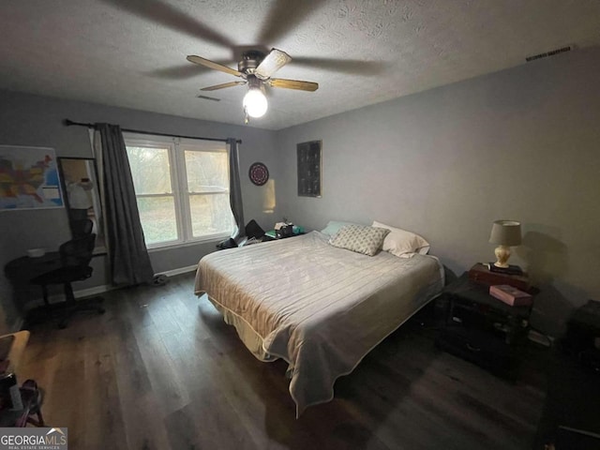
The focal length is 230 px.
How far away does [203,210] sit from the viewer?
3.92 meters

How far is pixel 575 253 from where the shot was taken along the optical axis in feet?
6.08

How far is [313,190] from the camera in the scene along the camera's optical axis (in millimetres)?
3920

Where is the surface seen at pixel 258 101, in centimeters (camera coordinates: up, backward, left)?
(91, -172, 31)

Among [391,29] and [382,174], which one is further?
[382,174]

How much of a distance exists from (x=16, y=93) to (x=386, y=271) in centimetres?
414

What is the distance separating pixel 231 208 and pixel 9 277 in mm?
2550

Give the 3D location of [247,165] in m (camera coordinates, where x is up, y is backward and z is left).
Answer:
(1.06, -4.16, 0.94)

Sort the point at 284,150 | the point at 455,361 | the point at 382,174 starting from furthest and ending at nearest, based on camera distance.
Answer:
the point at 284,150, the point at 382,174, the point at 455,361

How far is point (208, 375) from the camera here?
1.77m

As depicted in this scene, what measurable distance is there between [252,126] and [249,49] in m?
2.56

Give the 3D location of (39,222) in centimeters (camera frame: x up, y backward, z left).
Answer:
(3, -263, 293)

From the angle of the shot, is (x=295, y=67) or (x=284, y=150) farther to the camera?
(x=284, y=150)

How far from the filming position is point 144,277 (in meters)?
3.22

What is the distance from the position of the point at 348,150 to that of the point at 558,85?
1997 mm

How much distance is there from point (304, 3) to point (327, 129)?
237 centimetres

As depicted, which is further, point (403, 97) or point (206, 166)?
point (206, 166)

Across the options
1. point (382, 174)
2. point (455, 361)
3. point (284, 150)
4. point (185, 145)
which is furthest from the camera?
point (284, 150)

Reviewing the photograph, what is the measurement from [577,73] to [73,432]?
411 centimetres

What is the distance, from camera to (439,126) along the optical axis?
8.05ft

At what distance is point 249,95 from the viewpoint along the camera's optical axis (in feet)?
5.65

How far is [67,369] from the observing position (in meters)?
1.82

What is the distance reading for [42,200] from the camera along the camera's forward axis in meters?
2.61
